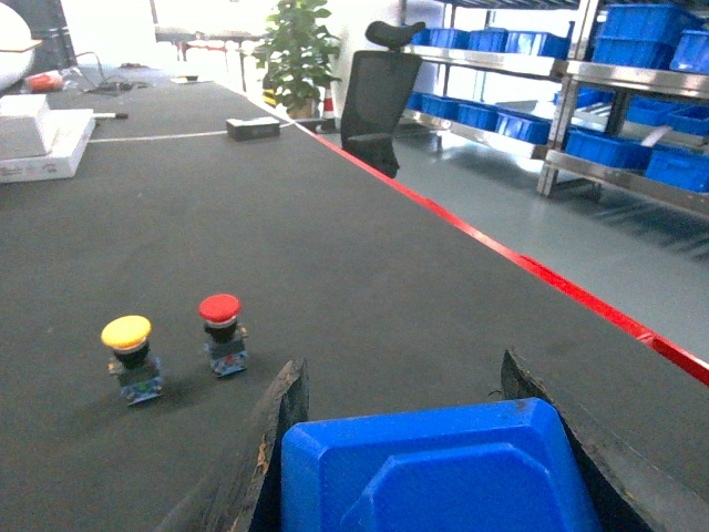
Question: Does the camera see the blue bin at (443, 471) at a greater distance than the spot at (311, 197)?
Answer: no

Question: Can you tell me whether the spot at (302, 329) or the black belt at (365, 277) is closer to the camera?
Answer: The spot at (302, 329) is closer.

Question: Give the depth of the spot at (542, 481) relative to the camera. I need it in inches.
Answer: I'd say 2.5 inches.

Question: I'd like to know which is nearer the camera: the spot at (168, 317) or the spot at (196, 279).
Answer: Going with the spot at (168, 317).

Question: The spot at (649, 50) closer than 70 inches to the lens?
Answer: no

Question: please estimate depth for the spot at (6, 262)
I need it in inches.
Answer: It's 25.2 inches away.

